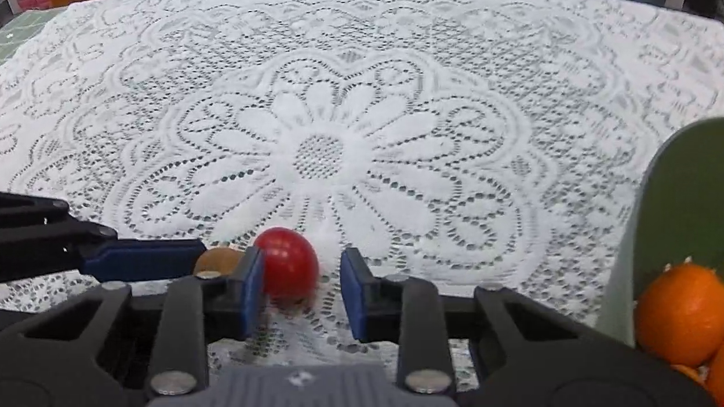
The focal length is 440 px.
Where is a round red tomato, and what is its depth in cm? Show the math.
Location: (290, 262)
Endpoints: (281, 227), (295, 299)
Span in pixels = √((295 − 281)² + (299 − 227)²) = 73 px
Physical span ≈ 3.1 cm
Depth = focal length × physical span ÷ span in pixels = 440 × 3.1 ÷ 73 = 18.7 cm
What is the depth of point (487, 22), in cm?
35.0
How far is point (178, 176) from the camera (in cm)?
25.4
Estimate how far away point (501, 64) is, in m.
0.298
